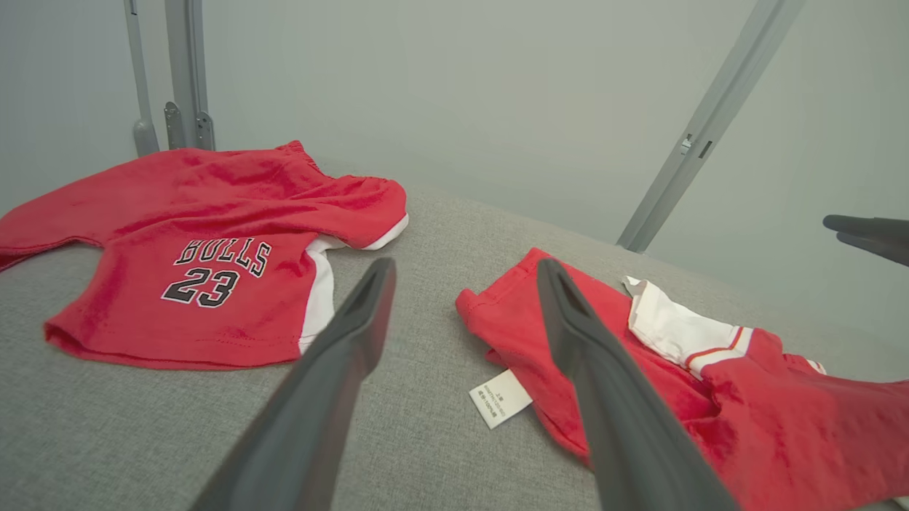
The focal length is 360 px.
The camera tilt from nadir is 52 deg.
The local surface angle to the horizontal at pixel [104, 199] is 14 deg.
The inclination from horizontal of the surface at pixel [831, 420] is 33 deg.
